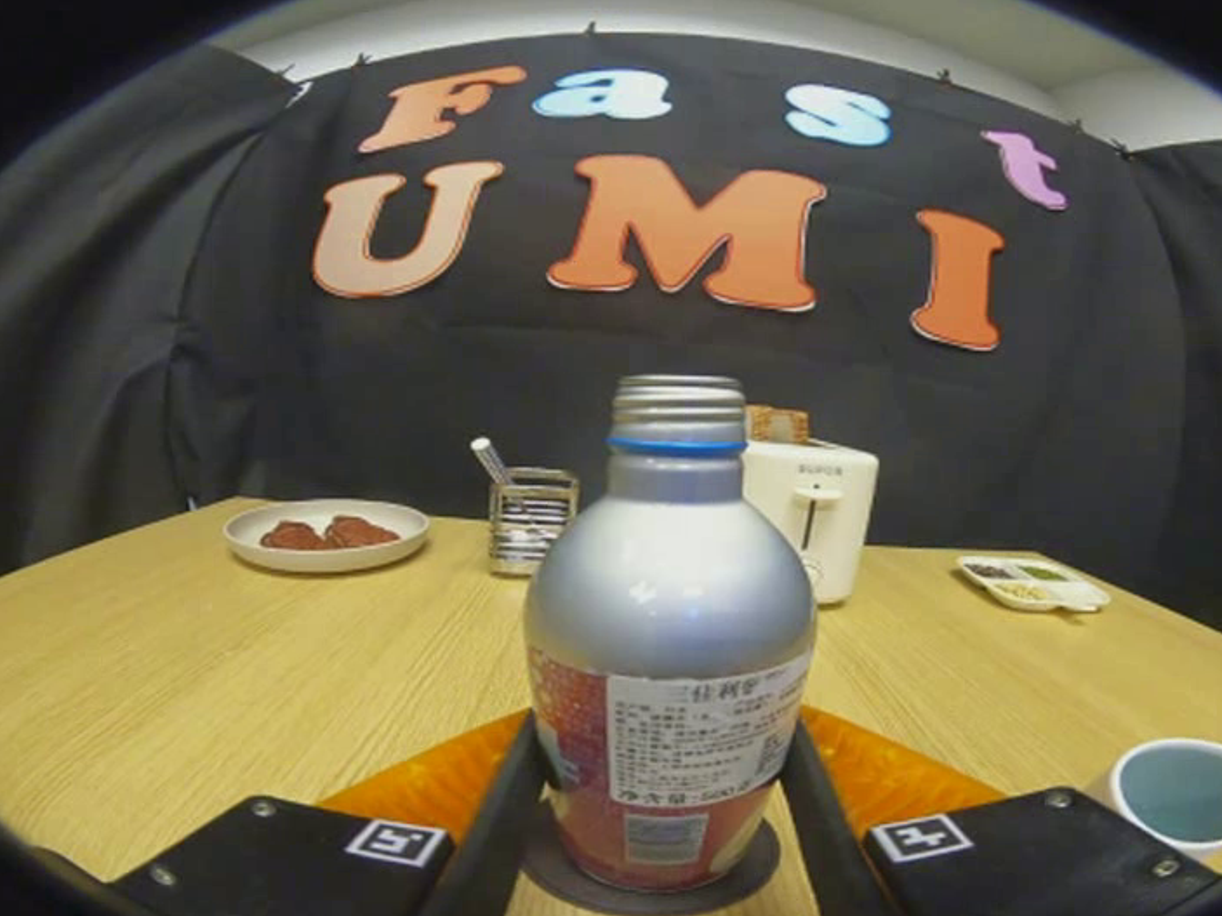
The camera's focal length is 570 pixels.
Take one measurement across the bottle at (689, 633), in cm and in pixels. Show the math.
True span ≈ 5.9 cm
Opposite edges: (525, 633), (814, 633)
Span in pixels = 814 − 525 = 289 px
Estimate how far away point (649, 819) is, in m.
0.115
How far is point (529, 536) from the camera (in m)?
0.498
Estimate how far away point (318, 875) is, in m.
0.061
